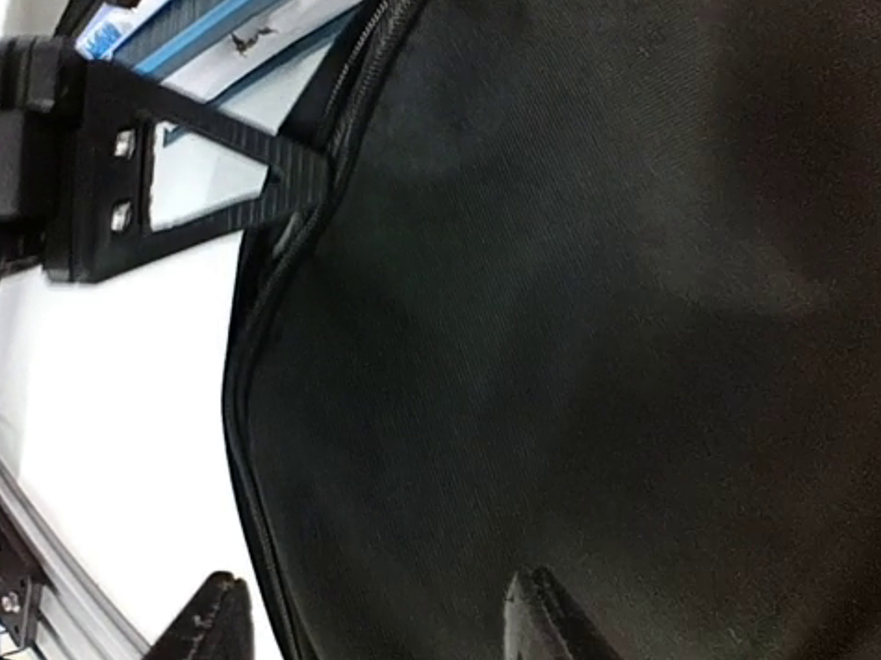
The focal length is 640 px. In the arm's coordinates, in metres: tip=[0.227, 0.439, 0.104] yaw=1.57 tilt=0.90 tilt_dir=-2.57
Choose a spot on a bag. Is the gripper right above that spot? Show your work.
Bag: at (638, 293)
Spot straight below the gripper: (571, 523)
Gap right in the picture ≈ 0.023 m
Gap up in the picture ≈ 0.062 m
Picture right, in the arm's axes = (cos(yaw), sin(yaw)) = (cos(1.57), sin(1.57)) = (0.001, 1.000)
Picture up, in the arm's axes = (-sin(yaw), cos(yaw)) = (-1.000, 0.001)
Move = gap right × picture right + gap up × picture up = 0.023 × (0.001, 1.000) + 0.062 × (-1.000, 0.001) = (-0.062, 0.023) m
Target = tip + move = (0.227, 0.439) + (-0.062, 0.023) = (0.165, 0.462) m
Length of the move = √((-0.062)² + 0.023²) = 0.066 m
Lined up (within 0.02 m)? 0.066 ≥ 0.02, so no
